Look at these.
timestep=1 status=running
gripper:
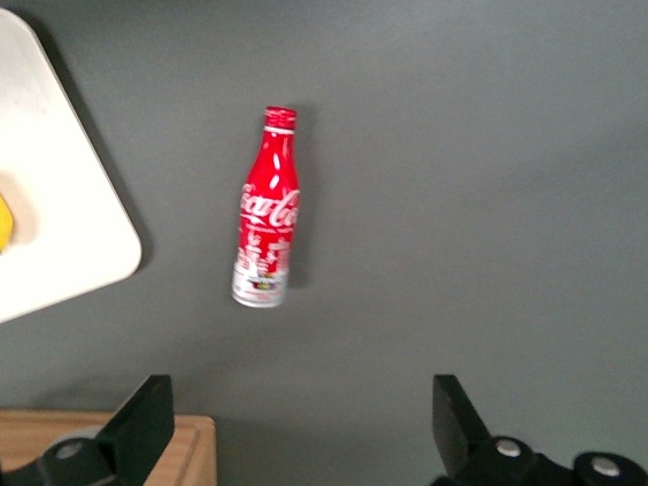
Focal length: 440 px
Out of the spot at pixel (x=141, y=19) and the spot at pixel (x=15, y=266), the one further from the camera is the spot at pixel (x=15, y=266).
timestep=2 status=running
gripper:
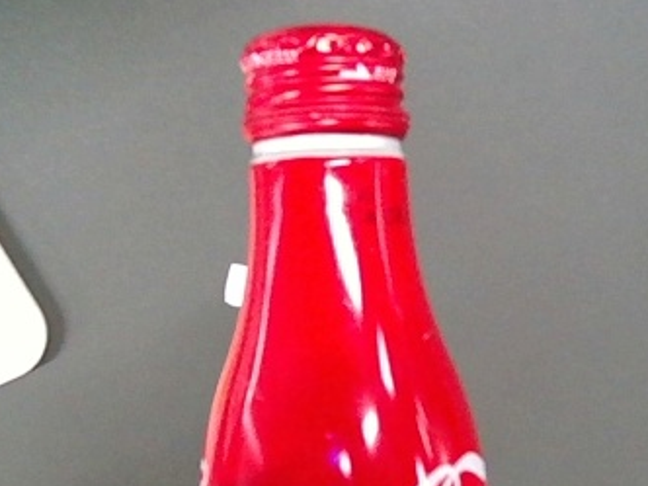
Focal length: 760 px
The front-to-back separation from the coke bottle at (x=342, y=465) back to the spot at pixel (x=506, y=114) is 15.1 inches.
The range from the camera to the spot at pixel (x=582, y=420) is 21.0 inches.
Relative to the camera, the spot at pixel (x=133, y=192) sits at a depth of 19.9 inches.
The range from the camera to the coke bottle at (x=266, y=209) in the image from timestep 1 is 15.5 inches.
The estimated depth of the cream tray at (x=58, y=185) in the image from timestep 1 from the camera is 17.0 inches.
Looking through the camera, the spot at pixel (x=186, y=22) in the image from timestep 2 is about 19.1 inches away.
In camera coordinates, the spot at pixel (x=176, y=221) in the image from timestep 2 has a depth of 20.0 inches.
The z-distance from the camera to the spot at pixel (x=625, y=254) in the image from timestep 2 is 20.0 inches.
